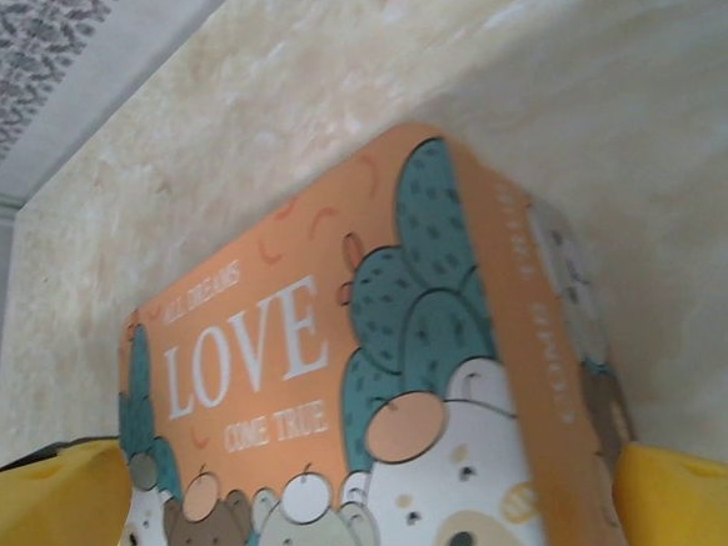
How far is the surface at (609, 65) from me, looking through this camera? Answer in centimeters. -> about 15.5 centimeters
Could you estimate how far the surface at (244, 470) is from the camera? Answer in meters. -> about 0.137 meters
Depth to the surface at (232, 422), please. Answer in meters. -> about 0.144 meters
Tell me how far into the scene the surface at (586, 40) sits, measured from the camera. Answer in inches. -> about 6.4 inches
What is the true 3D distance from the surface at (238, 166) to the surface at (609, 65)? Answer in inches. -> about 8.5 inches
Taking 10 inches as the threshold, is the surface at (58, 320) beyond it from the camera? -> yes
